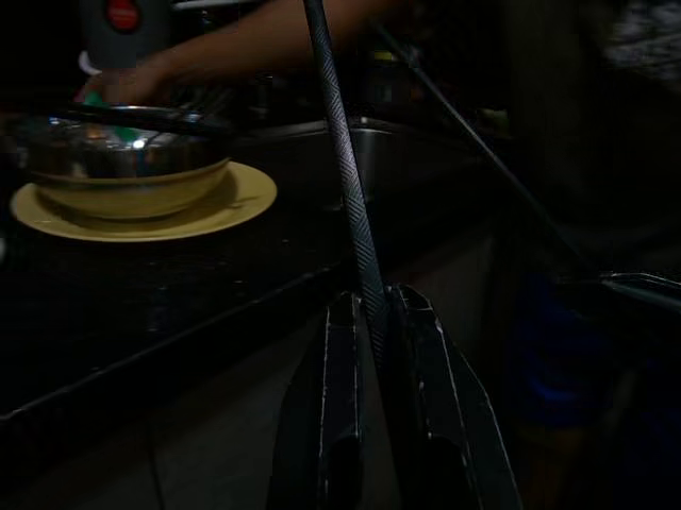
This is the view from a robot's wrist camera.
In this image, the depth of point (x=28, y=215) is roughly 31.9 cm.
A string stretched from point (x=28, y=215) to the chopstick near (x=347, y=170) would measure 31.8 cm.
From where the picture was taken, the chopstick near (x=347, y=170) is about 10.8 cm away.
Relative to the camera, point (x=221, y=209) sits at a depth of 38.8 cm.
